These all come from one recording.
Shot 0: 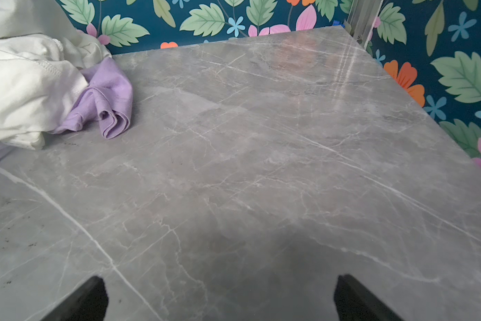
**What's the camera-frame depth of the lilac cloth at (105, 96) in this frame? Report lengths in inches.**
about 10.4 inches

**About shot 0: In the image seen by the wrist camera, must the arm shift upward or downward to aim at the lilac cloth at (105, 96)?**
up

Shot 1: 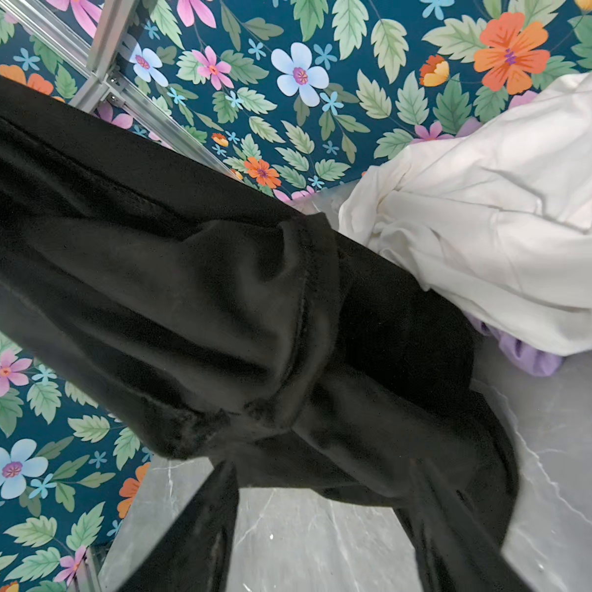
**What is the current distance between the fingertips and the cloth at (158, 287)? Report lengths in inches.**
about 4.0 inches

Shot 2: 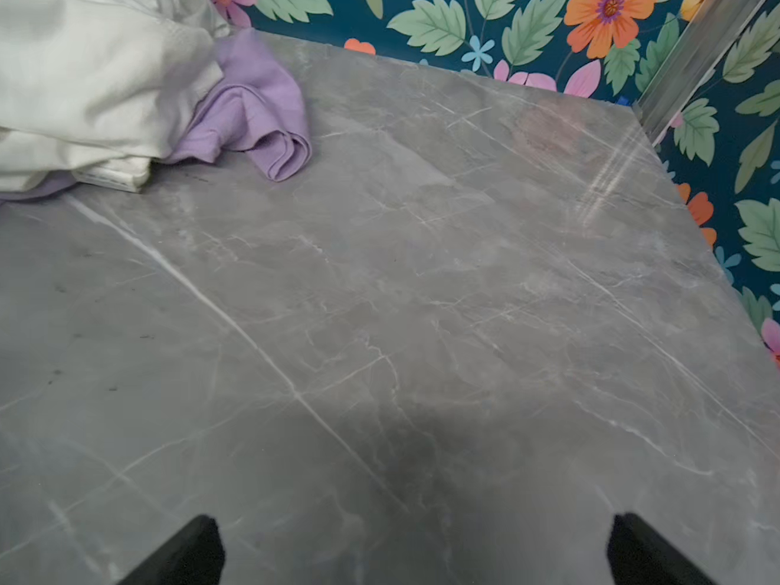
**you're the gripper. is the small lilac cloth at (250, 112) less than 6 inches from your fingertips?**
nope

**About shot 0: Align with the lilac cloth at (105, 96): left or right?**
left

